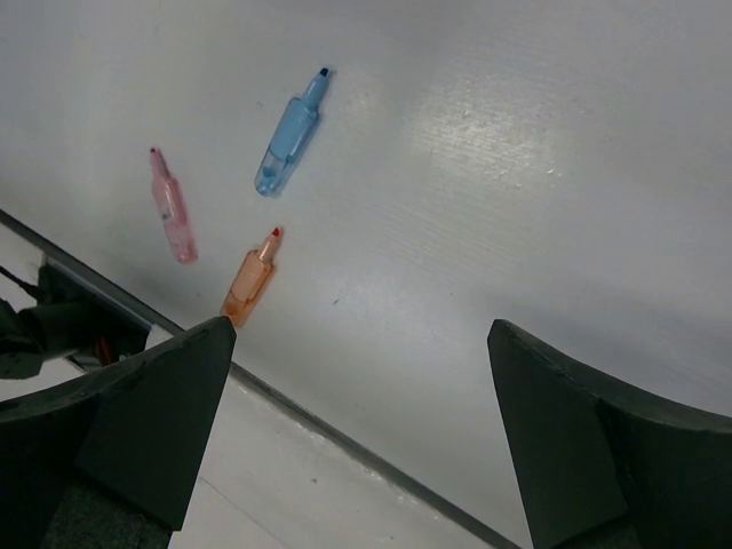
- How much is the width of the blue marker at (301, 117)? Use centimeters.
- Around 2.6 cm, I'd say.
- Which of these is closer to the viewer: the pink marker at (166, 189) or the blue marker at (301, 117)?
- It's the blue marker.
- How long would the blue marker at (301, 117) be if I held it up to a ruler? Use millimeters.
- I'd say 111 mm.
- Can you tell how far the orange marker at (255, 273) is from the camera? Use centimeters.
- Close to 39.3 cm.
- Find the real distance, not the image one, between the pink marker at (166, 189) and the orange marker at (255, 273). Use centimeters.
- Roughly 13.1 cm.
